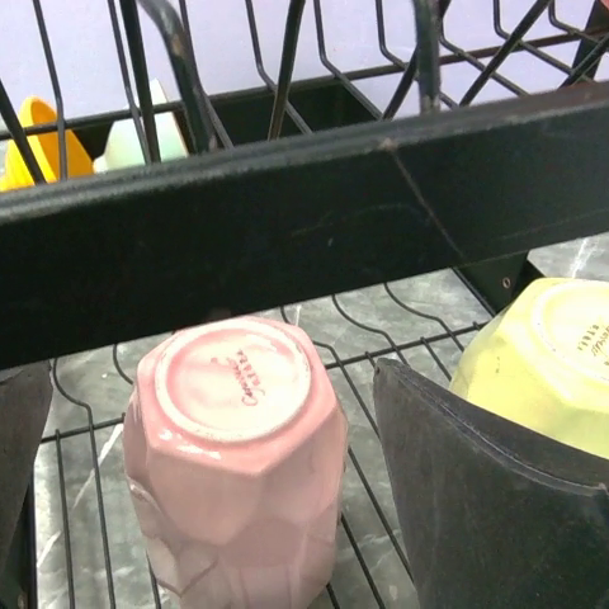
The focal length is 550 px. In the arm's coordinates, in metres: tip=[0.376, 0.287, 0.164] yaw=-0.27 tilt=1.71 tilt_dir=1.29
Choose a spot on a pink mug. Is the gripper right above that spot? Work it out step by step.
Pink mug: at (234, 421)
Where the gripper would land: (215, 410)
Offset right in the picture ≈ 0.005 m
Offset up in the picture ≈ -0.004 m
Picture right, in the arm's axes = (cos(yaw), sin(yaw)) = (cos(-0.27), sin(-0.27)) = (0.964, -0.267)
Picture up, in the arm's axes = (-sin(yaw), cos(yaw)) = (0.267, 0.964)
Move = offset right * picture right + offset up * picture up = 0.005 * (0.964, -0.267) + (-0.004) * (0.267, 0.964) = (0.004, -0.005) m
New position = tip + move = (0.376, 0.287) + (0.004, -0.005) = (0.380, 0.282) m
Distance to move = sqrt(0.004^2 + (-0.005)^2) = 0.006 m
Lined up (within 0.02 m)? 0.006 < 0.02, so yes
